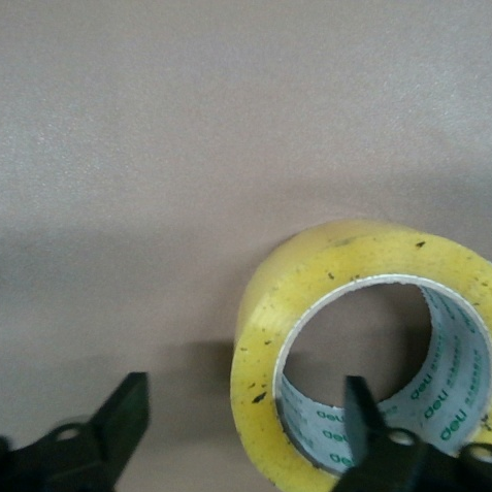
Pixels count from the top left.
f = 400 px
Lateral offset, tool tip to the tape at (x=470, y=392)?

0.088 m to the right

